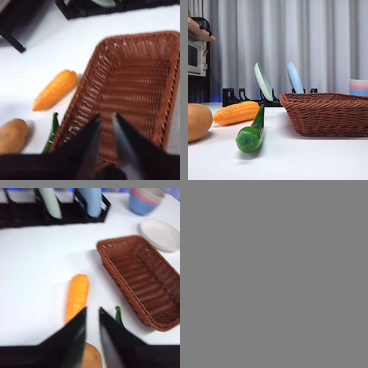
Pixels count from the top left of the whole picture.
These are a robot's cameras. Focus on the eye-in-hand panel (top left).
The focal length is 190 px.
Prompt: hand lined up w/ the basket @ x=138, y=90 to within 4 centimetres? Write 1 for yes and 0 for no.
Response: 0

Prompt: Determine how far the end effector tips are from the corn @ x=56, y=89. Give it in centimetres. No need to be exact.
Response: approx. 33 centimetres

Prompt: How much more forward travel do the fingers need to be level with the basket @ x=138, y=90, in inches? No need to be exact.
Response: approx. 9 inches

